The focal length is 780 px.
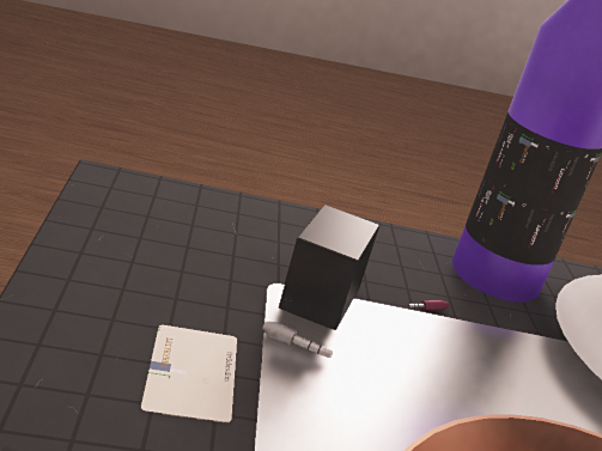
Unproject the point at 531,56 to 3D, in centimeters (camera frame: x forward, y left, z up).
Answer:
(63.4, -19.2, 14.1)

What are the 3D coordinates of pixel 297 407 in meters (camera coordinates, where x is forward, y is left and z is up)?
(0.502, 0.002, -0.116)

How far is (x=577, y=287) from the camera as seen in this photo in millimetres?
706

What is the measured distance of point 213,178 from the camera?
2332 mm

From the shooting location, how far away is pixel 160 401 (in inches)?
19.00

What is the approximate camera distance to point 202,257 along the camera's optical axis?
63.8cm

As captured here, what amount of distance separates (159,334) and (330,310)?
12.5 centimetres

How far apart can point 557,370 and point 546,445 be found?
148 millimetres

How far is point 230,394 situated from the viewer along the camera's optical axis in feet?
1.65

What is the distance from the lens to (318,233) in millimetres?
578

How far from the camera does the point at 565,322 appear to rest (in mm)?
644

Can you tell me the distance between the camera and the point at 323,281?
57.2 cm

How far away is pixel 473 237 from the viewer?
27.43 inches

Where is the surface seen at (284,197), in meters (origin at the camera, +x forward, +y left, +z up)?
(2.332, 0.049, 0.082)
